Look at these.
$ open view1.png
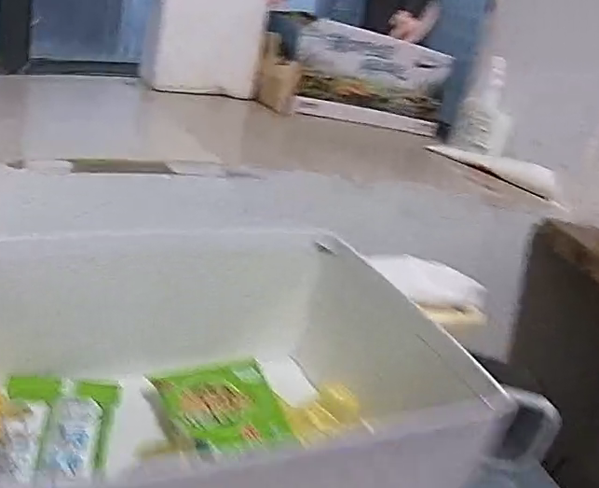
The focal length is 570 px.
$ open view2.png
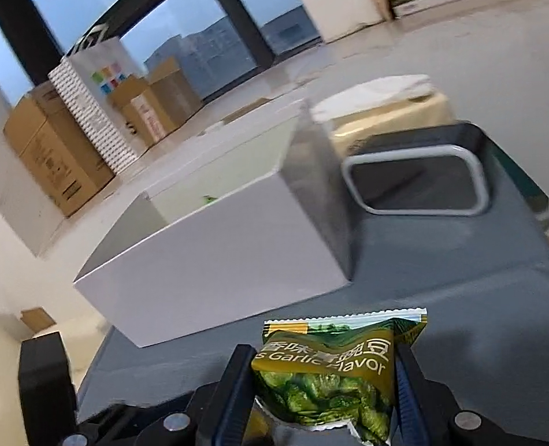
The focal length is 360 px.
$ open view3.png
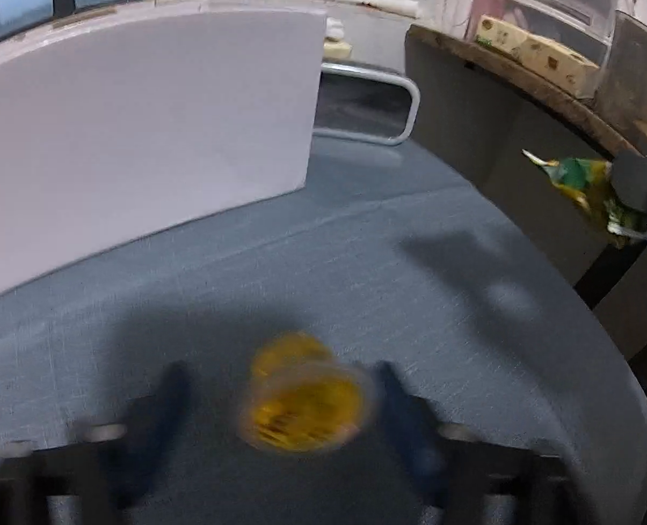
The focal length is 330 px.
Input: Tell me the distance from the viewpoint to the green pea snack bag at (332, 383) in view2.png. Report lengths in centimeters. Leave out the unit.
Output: 9.2
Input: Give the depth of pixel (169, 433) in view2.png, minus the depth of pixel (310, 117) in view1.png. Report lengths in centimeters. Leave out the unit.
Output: -80.3
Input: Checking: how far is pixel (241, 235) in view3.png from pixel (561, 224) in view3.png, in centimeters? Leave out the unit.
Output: 115.9
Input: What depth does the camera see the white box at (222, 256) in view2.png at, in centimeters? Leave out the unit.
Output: 28.9
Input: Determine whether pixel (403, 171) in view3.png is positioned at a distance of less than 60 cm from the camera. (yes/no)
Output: Yes
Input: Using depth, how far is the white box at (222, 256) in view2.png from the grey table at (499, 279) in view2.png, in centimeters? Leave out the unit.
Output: 21.4
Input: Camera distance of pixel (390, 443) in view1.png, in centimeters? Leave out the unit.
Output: 23.5
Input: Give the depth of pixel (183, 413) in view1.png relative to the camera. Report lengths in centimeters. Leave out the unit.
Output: 35.5
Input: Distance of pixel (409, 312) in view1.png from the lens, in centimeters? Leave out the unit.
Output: 35.7
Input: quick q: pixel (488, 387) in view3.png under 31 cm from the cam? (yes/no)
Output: Yes
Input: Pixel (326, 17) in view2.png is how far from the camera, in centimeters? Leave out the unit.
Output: 75.7
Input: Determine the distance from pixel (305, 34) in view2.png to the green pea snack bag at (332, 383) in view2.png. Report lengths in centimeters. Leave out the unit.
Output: 109.5
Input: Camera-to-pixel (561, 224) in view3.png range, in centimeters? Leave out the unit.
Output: 92.5
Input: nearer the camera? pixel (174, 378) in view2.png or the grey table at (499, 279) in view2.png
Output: grey table at (499, 279) in view2.png
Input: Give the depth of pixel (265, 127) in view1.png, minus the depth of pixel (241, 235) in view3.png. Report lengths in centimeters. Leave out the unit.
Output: 55.2
